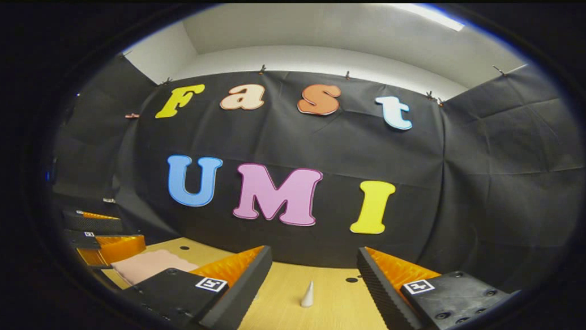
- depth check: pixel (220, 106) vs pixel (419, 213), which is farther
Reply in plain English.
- The farther one is pixel (220, 106).
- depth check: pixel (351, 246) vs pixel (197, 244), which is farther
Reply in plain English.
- The farther one is pixel (197, 244).
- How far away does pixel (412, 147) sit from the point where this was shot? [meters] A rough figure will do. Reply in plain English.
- I'd say 0.69 metres.
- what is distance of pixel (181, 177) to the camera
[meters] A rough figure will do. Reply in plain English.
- 0.77 metres, roughly.
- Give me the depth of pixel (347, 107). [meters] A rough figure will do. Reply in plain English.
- Somewhere near 0.77 metres.
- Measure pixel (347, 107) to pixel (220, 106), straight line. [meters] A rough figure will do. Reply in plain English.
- Roughly 0.68 metres.
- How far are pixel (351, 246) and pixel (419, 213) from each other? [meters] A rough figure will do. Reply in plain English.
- Roughly 0.40 metres.
